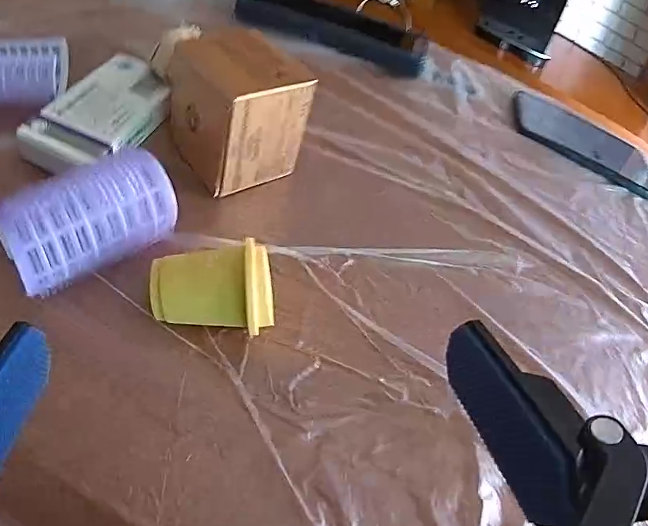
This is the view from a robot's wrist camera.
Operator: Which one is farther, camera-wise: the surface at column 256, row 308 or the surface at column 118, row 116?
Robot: surface at column 118, row 116
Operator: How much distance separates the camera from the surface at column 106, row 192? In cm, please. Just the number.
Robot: 17.0
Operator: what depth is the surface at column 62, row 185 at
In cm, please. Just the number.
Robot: 16.3
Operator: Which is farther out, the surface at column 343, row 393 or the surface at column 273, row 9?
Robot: surface at column 273, row 9
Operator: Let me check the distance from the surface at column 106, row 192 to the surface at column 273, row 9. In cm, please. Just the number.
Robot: 24.3
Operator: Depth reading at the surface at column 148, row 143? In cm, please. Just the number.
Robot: 23.7
